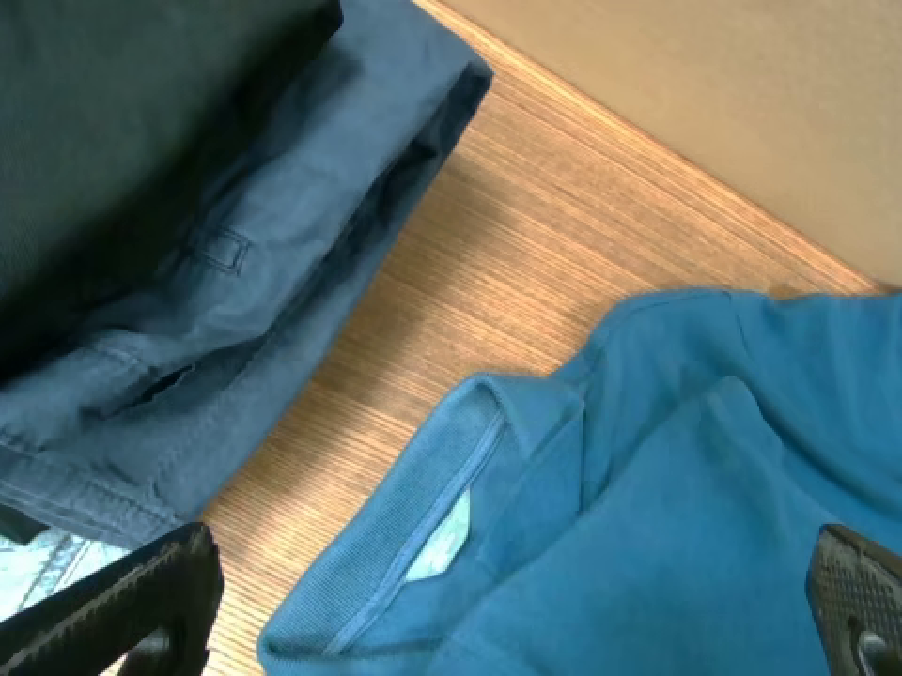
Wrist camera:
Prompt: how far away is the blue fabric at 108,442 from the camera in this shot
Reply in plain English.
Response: The distance between the camera and the blue fabric at 108,442 comes out to 204 mm.

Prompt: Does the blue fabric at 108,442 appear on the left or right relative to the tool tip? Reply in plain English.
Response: Measured against the claw, the blue fabric at 108,442 lies left.

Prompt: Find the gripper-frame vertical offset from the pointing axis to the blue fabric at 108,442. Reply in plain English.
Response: The TCP, moving up or down in the end effector's frame to center on the blue fabric at 108,442, needs to go 49 mm down.

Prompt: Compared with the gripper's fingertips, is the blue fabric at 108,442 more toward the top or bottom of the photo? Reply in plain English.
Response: The blue fabric at 108,442 is nearer the top of the photo than the gripper's fingertips.

